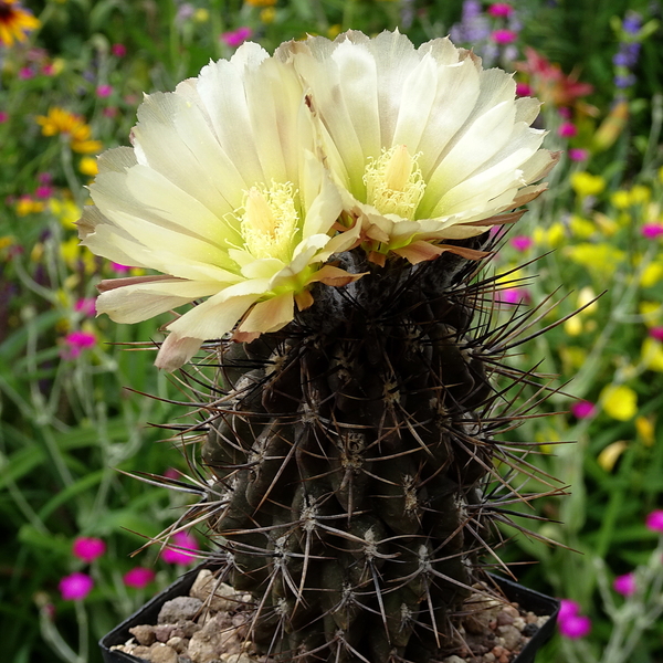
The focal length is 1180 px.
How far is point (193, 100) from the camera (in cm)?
20.2
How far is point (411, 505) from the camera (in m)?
0.201
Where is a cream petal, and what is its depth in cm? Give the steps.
Pixel: (187, 151)
Opposite edges: (144, 102), (235, 208)
Apparent span = √((235 - 144)² + (208 - 102)²) = 140 px
Actual span ≈ 2.3 cm
Depth = focal length · actual span / apparent span = 1180 · 2.3 / 140 = 19.4 cm
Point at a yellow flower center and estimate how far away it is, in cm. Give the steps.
Pixel: (270, 221)
Opposite edges: (269, 256), (272, 182)
Apparent span = √((272 - 269)² + (256 - 182)²) = 74 px
Actual span ≈ 1.2 cm
Depth = focal length · actual span / apparent span = 1180 · 1.2 / 74 = 19.1 cm
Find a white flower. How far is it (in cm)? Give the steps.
Pixel: (218, 207)
Opposite edges: (169, 368), (264, 52)
Apparent span = √((264 - 169)² + (368 - 52)²) = 330 px
Actual span ≈ 5.4 cm
Depth = focal length · actual span / apparent span = 1180 · 5.4 / 330 = 19.3 cm
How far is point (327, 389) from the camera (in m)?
0.201
